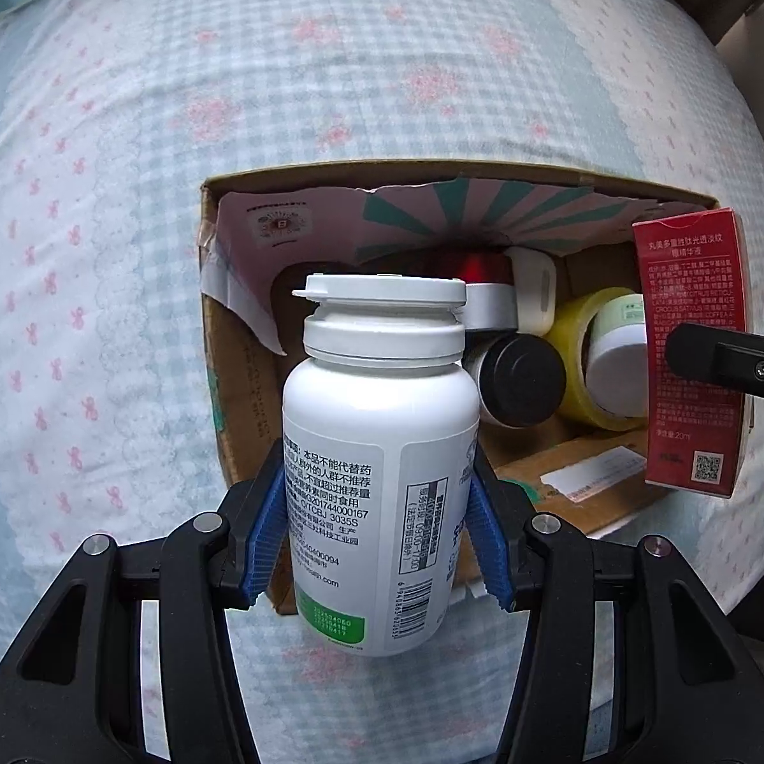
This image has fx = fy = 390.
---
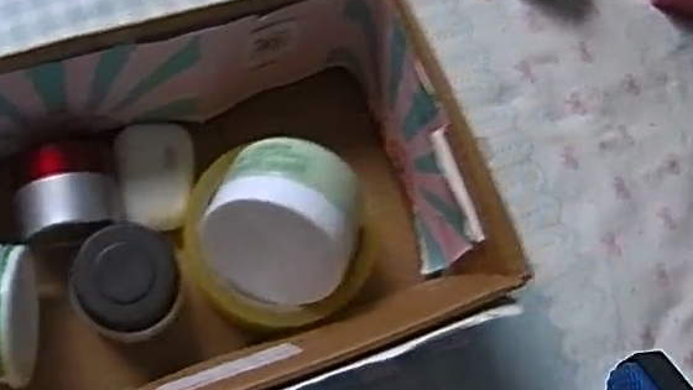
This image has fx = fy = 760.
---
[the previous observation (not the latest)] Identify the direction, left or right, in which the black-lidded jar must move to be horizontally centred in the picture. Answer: left
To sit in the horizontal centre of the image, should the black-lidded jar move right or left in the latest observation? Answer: right
